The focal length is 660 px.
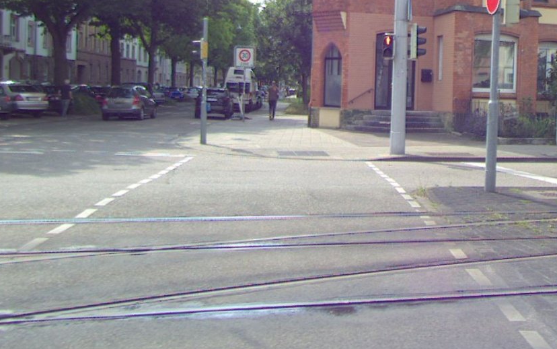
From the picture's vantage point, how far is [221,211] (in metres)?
7.99

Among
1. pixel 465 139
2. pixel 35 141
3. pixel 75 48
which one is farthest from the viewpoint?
pixel 75 48

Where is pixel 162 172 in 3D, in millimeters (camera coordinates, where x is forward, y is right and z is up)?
(11367, -1882, 42)

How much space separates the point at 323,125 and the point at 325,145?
7.29 m

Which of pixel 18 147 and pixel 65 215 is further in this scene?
pixel 18 147

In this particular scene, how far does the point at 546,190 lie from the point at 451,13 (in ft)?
47.0

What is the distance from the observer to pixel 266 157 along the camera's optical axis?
47.3 feet

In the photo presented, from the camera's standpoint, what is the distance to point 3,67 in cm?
6161

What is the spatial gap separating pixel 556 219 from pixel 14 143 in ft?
41.5

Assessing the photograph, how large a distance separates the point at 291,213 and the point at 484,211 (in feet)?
7.63

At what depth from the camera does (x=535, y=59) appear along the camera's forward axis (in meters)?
25.9

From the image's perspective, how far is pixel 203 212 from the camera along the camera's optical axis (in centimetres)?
776

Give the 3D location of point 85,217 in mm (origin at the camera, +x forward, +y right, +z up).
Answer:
(7627, -2060, -426)

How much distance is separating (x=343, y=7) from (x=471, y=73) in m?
6.69

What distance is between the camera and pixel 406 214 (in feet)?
25.1

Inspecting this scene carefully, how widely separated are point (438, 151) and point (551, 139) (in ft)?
17.7

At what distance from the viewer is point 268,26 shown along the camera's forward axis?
48.8 m

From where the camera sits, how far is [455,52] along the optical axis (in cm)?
2267

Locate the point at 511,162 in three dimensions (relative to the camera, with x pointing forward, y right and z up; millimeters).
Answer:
(14619, 5307, 223)

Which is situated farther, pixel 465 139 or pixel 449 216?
pixel 465 139

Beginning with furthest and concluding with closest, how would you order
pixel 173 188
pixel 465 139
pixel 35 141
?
pixel 465 139 → pixel 35 141 → pixel 173 188

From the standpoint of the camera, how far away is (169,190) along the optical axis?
9.31 meters
